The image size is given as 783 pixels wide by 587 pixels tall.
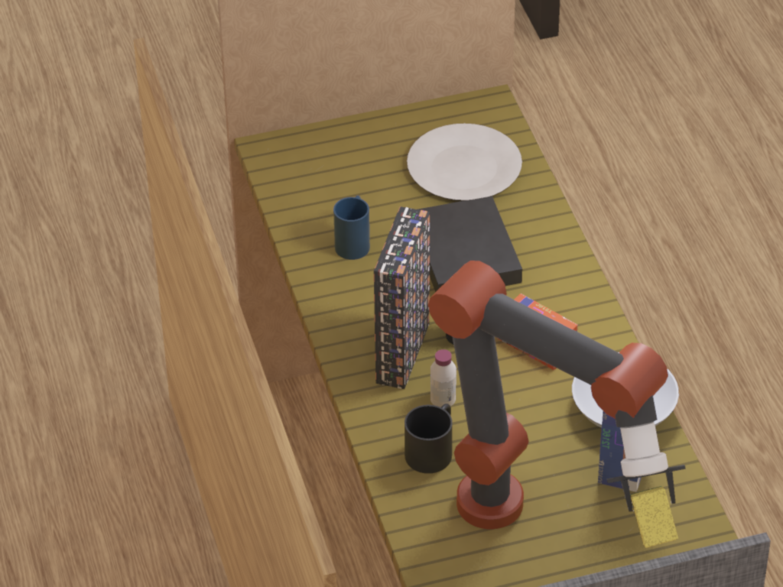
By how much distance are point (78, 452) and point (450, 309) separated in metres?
1.666

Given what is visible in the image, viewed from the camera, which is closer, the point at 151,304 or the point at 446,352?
the point at 446,352

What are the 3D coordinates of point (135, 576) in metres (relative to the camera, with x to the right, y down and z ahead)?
(-0.533, 0.591, 5.460)

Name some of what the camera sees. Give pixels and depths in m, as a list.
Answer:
- bottle [443, 379]: 4.738 m
- box [469, 241]: 5.048 m

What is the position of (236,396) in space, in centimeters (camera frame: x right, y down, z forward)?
(-27.9, 18.5, 471.7)

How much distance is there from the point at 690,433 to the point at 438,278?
39.50 inches

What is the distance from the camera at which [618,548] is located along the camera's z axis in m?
4.550

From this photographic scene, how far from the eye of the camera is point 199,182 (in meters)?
6.330

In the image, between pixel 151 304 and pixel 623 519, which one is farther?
pixel 151 304

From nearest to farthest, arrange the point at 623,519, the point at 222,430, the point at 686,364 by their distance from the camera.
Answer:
the point at 623,519
the point at 222,430
the point at 686,364

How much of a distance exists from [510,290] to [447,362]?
33.8cm

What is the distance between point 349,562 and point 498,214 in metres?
0.865

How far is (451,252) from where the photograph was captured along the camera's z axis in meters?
5.026

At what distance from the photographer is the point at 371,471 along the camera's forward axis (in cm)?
468.3

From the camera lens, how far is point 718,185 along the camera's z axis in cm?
630.6

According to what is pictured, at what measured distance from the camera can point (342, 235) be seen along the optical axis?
198.15 inches

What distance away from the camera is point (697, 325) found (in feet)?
19.580

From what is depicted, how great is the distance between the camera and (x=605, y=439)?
14.997ft
